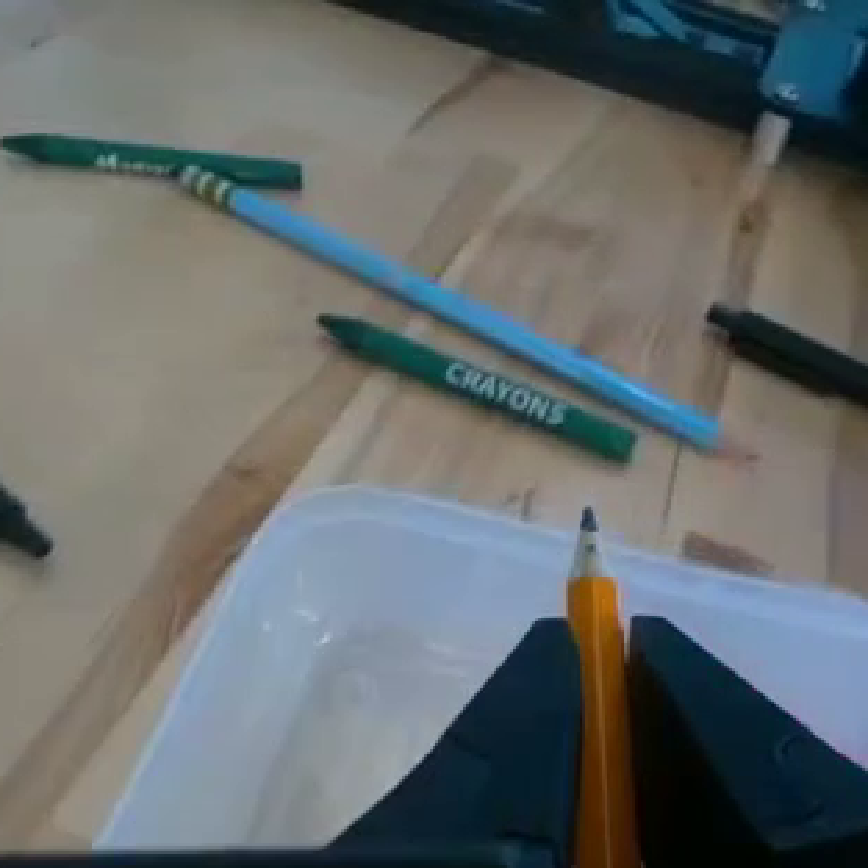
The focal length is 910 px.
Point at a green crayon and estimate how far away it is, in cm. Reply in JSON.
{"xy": [445, 372], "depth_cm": 22.7}
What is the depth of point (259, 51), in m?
0.334
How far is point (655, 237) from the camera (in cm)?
29.4
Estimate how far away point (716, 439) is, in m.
0.234
